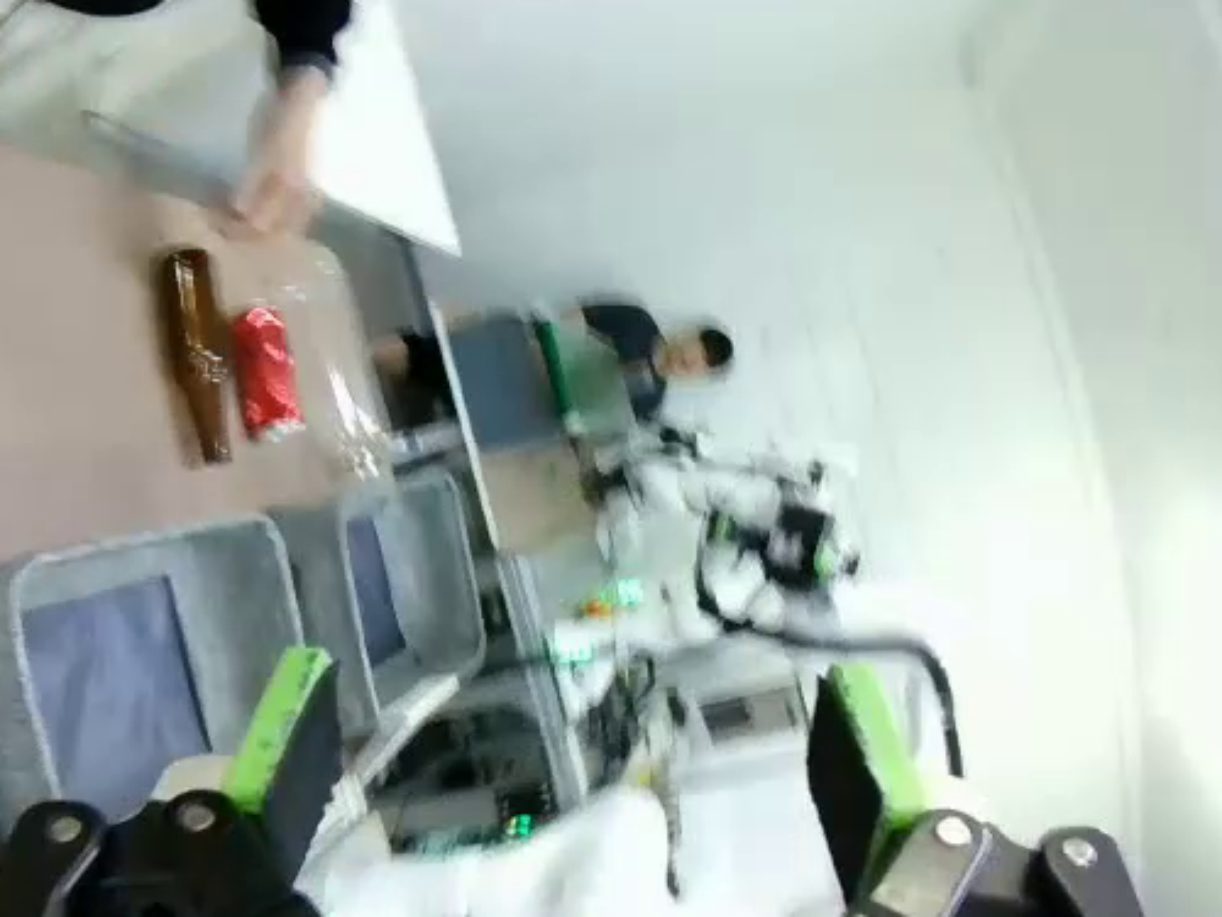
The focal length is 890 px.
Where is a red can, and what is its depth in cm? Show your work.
Position in the image: (262, 358)
Edges: (257, 306), (275, 437)
Size in pixels = √((275 − 257)² + (437 − 306)²) = 132 px
Physical size ≈ 13.0 cm
Distance from the camera = focal length × physical size ÷ size in pixels = 890 × 13.0 ÷ 132 = 87.7 cm
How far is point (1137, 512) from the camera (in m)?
3.007
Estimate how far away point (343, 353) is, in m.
1.089
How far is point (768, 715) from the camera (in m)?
2.757
